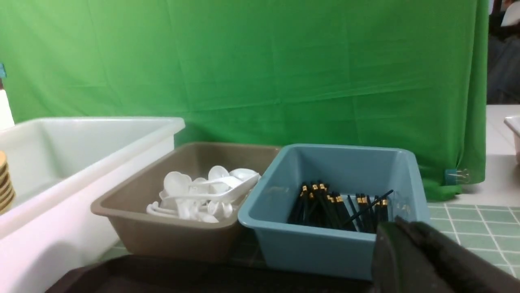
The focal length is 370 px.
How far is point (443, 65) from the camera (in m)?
0.610
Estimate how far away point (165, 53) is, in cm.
75.7
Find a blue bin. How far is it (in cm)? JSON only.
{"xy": [309, 243], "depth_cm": 44.3}
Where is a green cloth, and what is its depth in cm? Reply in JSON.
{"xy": [260, 73], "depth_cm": 71.5}
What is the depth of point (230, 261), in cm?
53.9
